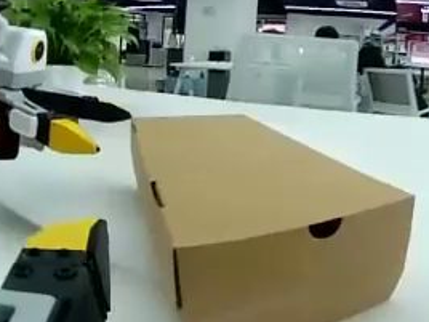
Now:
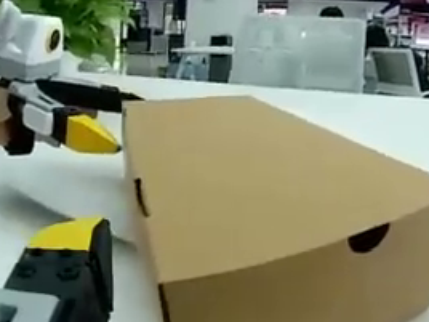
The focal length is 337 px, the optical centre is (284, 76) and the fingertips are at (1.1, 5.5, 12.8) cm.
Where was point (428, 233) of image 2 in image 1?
[381, 231]
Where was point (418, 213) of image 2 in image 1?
[366, 213]
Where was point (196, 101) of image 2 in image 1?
[196, 119]
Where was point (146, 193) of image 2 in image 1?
[160, 191]
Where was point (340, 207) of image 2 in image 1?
[310, 208]
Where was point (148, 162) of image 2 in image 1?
[159, 169]
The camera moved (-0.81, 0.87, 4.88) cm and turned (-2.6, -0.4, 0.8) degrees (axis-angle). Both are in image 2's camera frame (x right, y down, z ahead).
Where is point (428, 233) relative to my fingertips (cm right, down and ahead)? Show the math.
In image 1: (381, 231)
Lens distortion: too large to triangulate
Estimated depth ≈ 14.0 cm
Right of the camera ≈ 7.0 cm
Down from the camera ≈ 7.6 cm
Offset = (right, down, depth) - fingertips = (7.0, 7.6, 14.0) - (1.1, 5.5, 12.8) = (5.9, 2.1, 1.2) cm
Between the fingers? no
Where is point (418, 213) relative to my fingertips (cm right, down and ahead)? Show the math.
In image 1: (366, 213)
Lens distortion: too large to triangulate
Estimated depth ≈ 13.4 cm
Right of the camera ≈ 6.0 cm
Down from the camera ≈ 6.2 cm
Offset = (right, down, depth) - fingertips = (6.0, 6.2, 13.4) - (1.1, 5.5, 12.8) = (4.9, 0.7, 0.6) cm
Between the fingers? maybe
